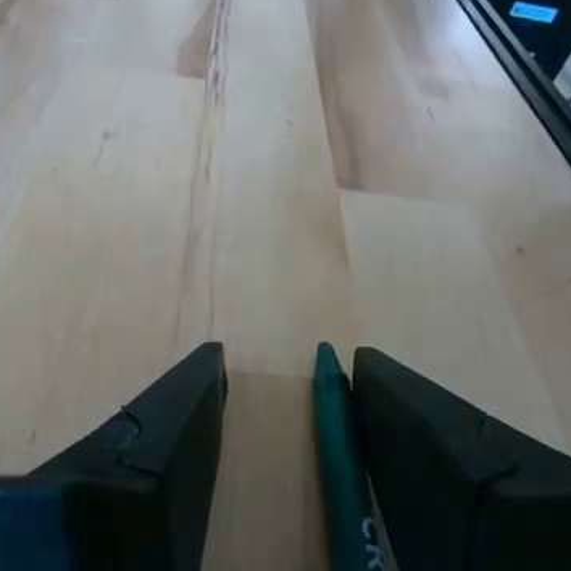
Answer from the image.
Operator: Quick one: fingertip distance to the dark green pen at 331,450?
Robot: approximately 0.7 in
